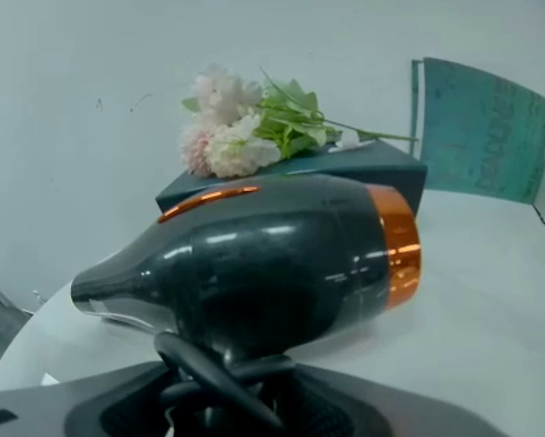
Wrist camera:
Of the point at (295, 231) and the point at (88, 109), the one farther from the camera is the point at (88, 109).
The estimated depth of the point at (105, 102) from the camera is 9.7 inches.
From the camera, the point at (99, 99) is more distant than the point at (308, 95) by 1.9 inches.
Measured in 3D, the distance from the point at (295, 231) to the point at (308, 95) is 7.1 inches.
